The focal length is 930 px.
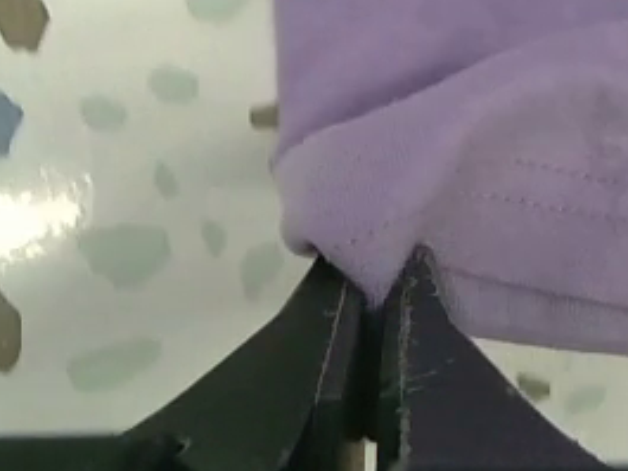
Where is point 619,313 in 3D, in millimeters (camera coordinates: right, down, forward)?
(57, 15, 170)

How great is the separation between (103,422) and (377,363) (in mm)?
139

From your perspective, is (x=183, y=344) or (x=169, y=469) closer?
(x=169, y=469)

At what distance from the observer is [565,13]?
0.20 metres

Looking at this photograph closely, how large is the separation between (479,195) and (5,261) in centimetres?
11.2

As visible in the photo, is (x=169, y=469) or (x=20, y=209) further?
(x=20, y=209)

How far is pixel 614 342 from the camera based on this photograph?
173 millimetres

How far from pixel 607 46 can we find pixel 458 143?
0.122 ft

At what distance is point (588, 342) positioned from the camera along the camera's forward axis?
0.17m

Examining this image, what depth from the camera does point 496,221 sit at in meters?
0.16

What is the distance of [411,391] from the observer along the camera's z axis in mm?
89

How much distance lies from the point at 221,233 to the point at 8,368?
5.5cm

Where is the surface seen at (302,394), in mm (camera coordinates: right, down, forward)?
(-1, 15, 90)

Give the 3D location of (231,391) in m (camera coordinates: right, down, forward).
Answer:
(-0.007, 0.014, 0.091)

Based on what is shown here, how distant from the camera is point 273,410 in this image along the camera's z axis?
8.6 cm

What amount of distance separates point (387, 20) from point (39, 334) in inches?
4.12

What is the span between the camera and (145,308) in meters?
0.22

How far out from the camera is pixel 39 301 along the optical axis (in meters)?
0.22

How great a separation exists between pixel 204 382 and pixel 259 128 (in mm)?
123

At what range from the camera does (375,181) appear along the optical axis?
150 millimetres
